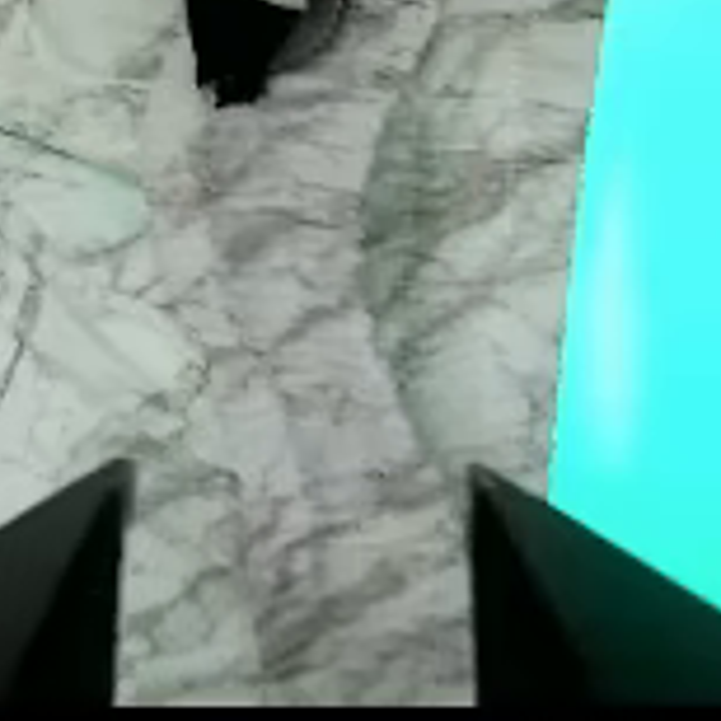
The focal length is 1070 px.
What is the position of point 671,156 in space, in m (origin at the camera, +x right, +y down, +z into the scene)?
(0.060, -0.039, 0.211)

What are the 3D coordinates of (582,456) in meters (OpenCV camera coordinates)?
(0.047, 0.020, 0.231)

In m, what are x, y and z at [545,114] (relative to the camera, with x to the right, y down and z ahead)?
(0.037, -0.049, 0.218)

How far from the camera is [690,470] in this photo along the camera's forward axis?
0.224m

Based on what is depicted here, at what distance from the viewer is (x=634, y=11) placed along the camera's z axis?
0.209 m

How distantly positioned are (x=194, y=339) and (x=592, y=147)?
98mm

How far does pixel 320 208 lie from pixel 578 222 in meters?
0.055

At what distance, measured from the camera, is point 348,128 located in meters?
0.229

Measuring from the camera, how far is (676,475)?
0.738 ft

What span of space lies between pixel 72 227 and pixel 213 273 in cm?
3.9

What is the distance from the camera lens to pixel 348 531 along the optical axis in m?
0.246

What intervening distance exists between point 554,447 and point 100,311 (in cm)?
11.1

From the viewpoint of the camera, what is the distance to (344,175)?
232 millimetres

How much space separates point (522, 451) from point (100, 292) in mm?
106

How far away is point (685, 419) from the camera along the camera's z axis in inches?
8.71

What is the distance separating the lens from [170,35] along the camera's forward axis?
9.20 inches

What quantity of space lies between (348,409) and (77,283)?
0.074 meters

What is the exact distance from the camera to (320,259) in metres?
0.236
